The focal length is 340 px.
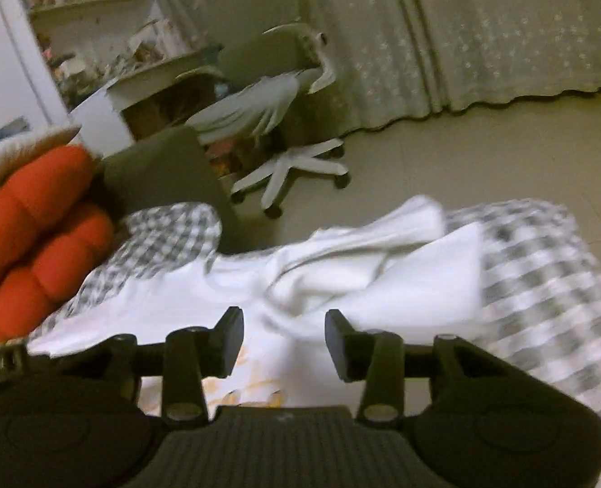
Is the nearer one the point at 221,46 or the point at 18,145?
the point at 18,145

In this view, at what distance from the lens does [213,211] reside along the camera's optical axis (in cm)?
56.8

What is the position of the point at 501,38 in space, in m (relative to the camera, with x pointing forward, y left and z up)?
(1.143, -0.966, 0.949)

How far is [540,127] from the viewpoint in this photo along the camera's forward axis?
1.119 metres

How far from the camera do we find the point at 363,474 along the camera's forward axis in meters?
0.042

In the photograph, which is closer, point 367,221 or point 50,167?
point 50,167

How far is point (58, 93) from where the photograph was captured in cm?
92.9

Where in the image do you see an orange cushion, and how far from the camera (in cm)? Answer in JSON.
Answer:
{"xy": [32, 233], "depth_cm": 41.4}

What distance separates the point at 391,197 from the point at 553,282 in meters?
0.937

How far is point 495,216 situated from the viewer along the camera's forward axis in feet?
0.888

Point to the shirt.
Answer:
[371,287]

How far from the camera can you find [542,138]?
3.446 ft

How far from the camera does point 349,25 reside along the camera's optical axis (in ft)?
4.313

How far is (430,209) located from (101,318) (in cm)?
37.4

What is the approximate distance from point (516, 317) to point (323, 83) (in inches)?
46.64

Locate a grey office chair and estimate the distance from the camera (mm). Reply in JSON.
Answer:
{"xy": [273, 122], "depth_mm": 1039}

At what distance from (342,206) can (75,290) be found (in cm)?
89.6

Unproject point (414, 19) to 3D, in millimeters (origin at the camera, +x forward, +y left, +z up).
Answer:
(1216, -535, 1014)

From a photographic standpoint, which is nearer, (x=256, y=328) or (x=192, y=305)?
(x=256, y=328)

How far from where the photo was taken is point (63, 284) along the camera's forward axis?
1.417 feet
